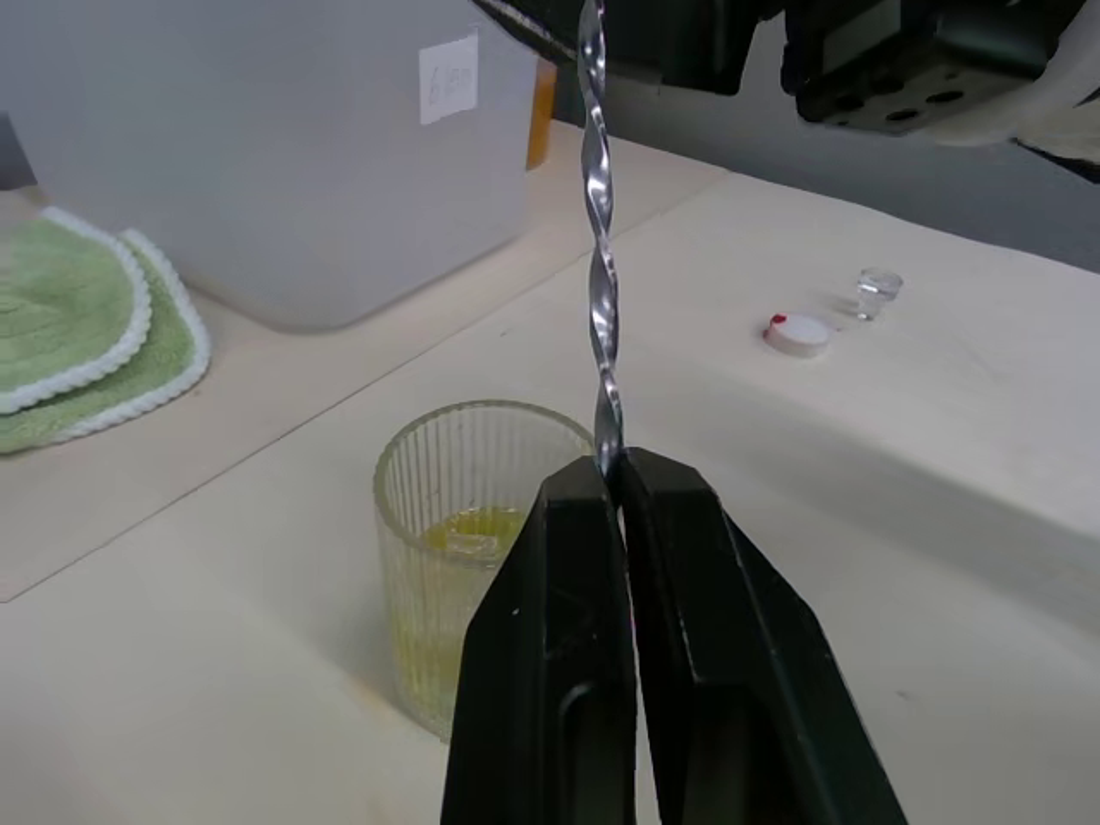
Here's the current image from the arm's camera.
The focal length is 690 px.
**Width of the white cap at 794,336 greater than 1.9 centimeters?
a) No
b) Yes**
b)

